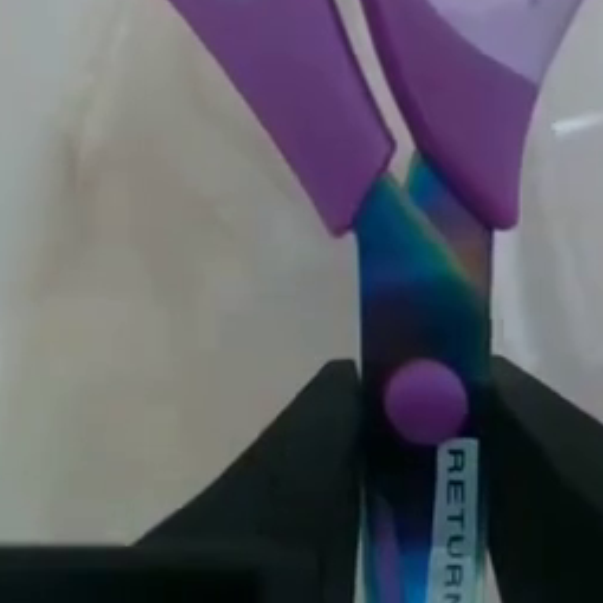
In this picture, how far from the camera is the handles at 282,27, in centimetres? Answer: About 8.4 cm.
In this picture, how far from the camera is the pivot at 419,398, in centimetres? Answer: About 8.4 cm.
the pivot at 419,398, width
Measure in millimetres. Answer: It's about 10 mm across.
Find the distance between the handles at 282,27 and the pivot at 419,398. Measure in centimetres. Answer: About 4.4 cm.
